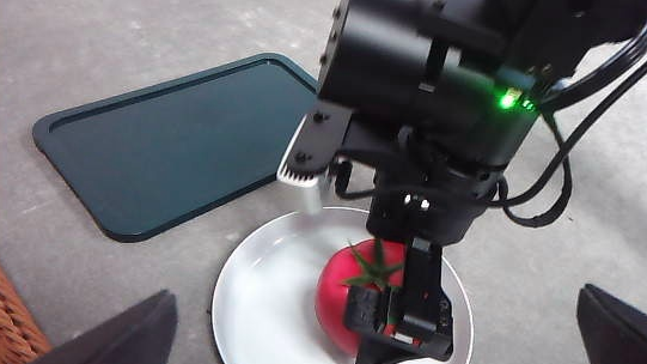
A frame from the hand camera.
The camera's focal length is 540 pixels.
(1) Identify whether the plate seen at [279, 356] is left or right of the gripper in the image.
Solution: Left.
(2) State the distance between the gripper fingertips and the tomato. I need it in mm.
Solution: 239 millimeters.
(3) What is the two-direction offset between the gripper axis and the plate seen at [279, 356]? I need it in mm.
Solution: Left 69 millimeters / down 174 millimeters.
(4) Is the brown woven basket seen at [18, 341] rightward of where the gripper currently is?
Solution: No.
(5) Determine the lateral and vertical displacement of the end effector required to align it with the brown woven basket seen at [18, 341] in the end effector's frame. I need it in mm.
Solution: Left 186 millimeters / down 108 millimeters.
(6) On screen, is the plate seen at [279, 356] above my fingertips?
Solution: No.
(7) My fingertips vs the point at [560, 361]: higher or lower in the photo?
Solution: Higher.
